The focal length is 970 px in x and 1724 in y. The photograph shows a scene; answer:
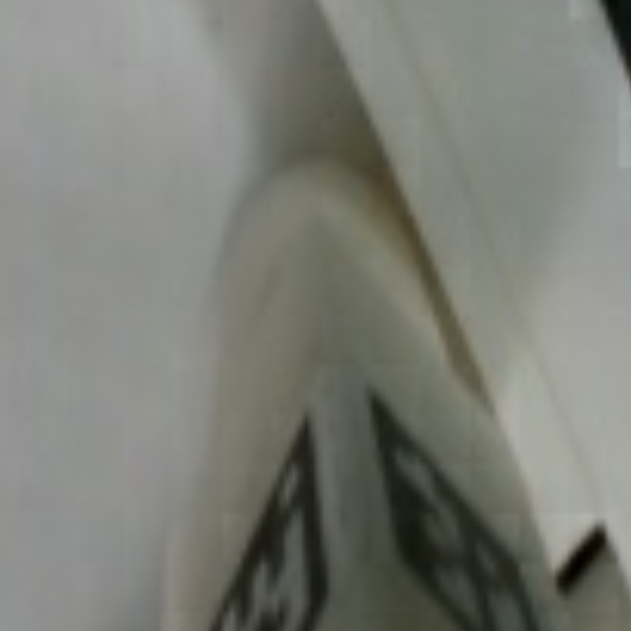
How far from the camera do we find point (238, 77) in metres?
0.144

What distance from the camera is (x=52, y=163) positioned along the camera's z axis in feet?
0.471

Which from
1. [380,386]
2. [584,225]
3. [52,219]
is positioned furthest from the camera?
[52,219]

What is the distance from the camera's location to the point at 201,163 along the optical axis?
14.6cm

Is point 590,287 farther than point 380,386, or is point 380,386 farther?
point 590,287

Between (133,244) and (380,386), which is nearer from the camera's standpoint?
(380,386)

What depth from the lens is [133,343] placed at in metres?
0.150

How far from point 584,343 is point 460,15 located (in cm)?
3.0

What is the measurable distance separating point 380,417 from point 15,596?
0.080 metres

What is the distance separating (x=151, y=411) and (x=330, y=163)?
0.035 metres

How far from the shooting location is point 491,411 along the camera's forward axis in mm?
131

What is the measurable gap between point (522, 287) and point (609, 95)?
0.017 meters

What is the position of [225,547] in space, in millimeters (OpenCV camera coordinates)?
(-10, 14, 105)

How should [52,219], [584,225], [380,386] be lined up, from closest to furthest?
[380,386] → [584,225] → [52,219]

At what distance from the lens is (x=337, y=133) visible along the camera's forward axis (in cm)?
14.7

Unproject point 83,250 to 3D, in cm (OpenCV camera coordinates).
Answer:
(-3.5, -0.5, 14.6)

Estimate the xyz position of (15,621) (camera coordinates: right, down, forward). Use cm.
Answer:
(-4.7, 2.7, 15.6)

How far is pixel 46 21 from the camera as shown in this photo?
140 millimetres

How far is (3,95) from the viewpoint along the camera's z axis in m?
0.141

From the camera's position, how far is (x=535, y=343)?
0.418ft

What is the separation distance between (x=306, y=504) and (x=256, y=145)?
0.200ft

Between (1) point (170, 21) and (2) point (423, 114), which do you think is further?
(1) point (170, 21)
